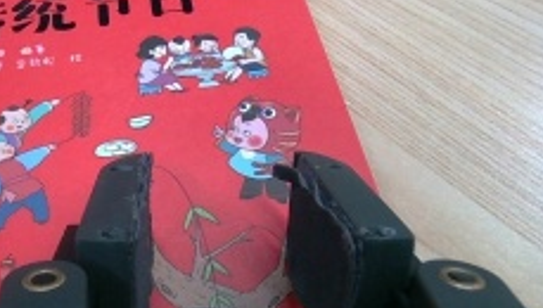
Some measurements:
please estimate depth for the point at (411, 249)
Give it in centimetres. Answer in a sentence.
It's about 7.1 cm away.
Tell me the distance from the viewpoint to the point at (74, 103). Give it in centimetres. Answer in a sentence.
The point at (74, 103) sits about 12.8 cm away.
Depth to the point at (361, 62), please. Give it in centimetres. Answer in a sentence.
It's roughly 16.2 cm from the lens.
